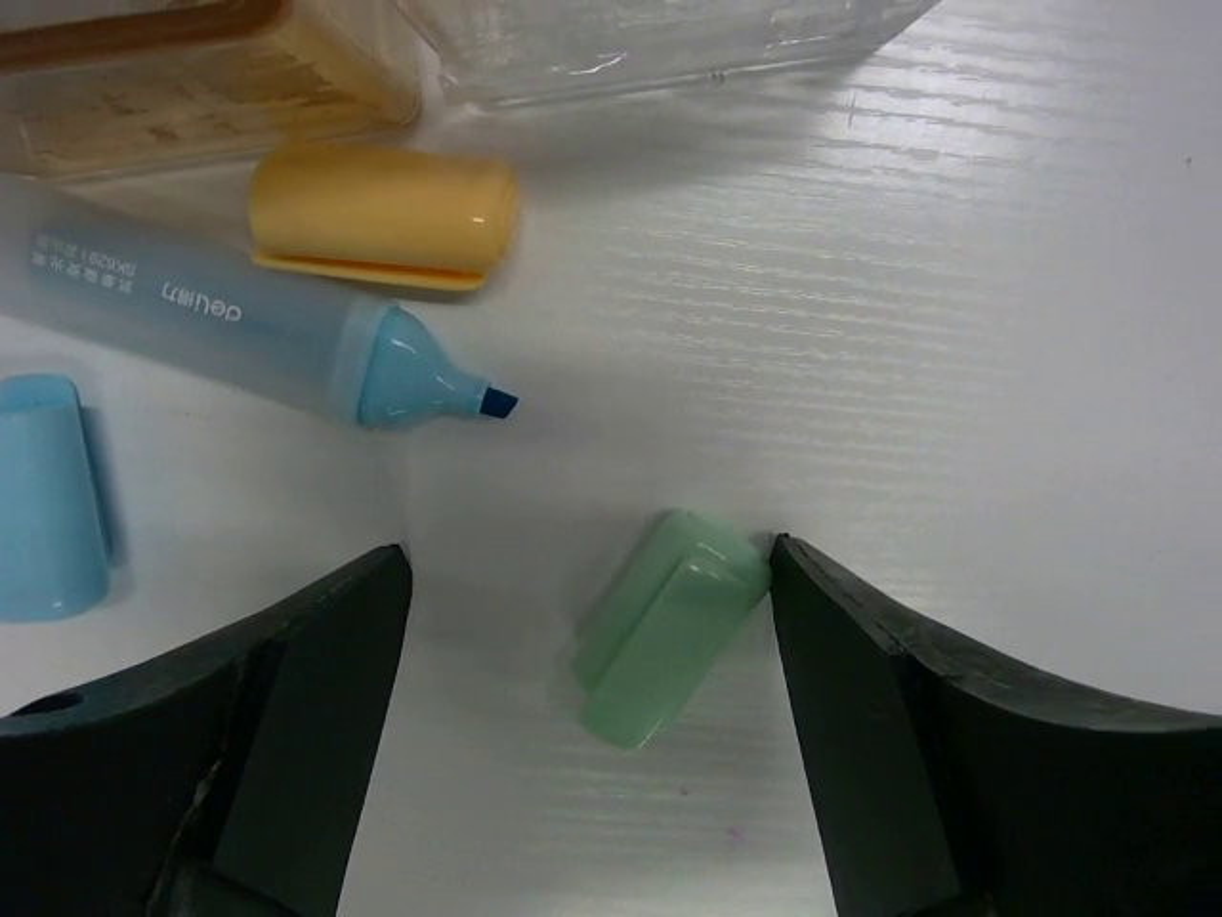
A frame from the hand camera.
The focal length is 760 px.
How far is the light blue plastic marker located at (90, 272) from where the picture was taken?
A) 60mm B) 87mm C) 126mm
C) 126mm
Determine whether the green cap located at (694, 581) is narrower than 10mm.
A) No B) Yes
A) No
